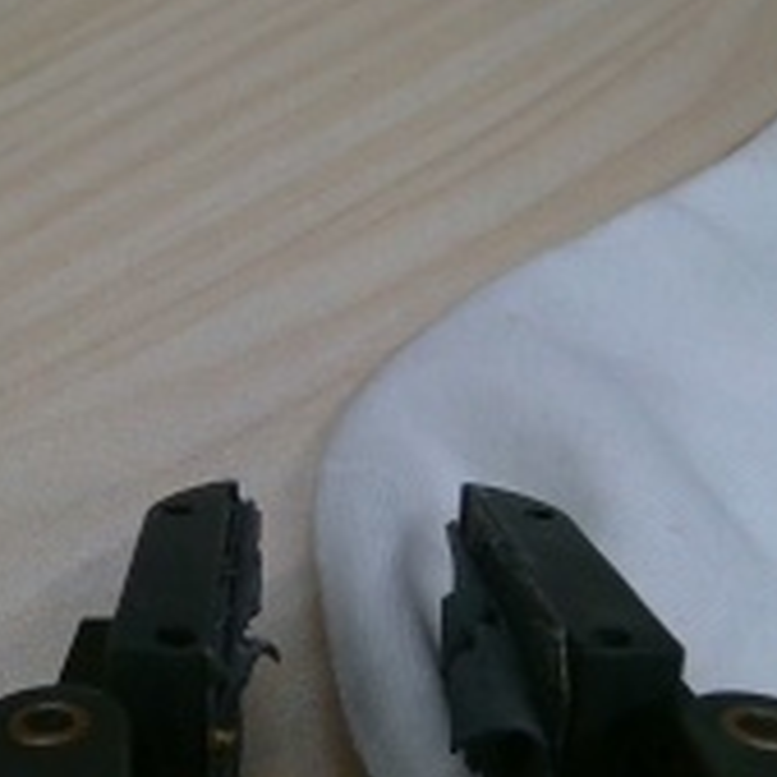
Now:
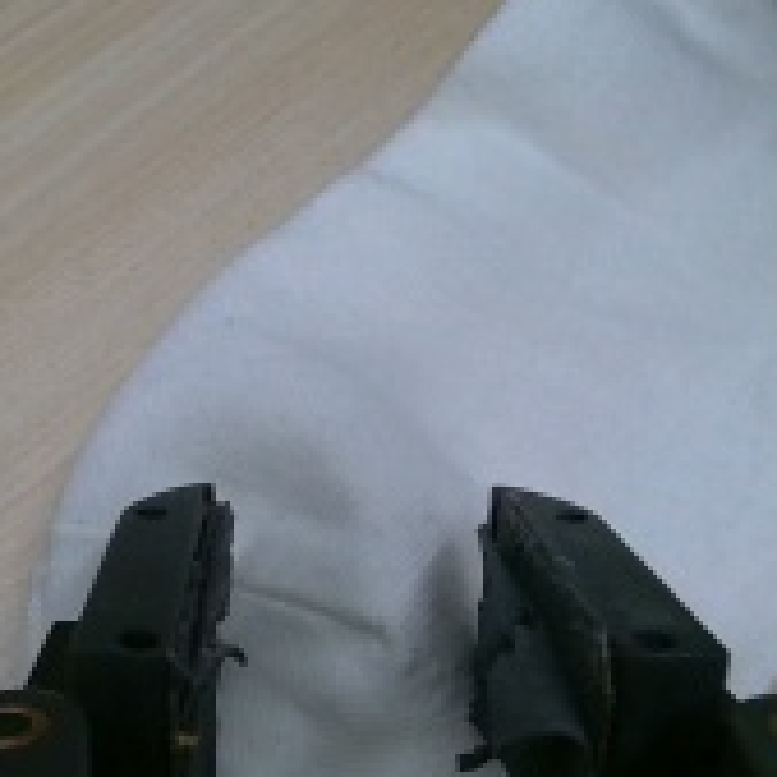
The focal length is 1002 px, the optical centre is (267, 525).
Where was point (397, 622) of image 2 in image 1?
moved
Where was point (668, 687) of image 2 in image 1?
on the gripper
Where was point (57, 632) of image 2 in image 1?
on the gripper
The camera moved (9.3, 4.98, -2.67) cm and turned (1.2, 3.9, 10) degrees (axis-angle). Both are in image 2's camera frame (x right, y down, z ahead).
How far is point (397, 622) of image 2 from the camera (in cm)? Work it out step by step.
Same point in image 1: it moved, so can't triangulate
Depth by eye ≈ 9.7 cm
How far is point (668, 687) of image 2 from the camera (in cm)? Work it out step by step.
Same point in image 1: it moves with the camera, so can't triangulate
Depth by eye ≈ 7.0 cm
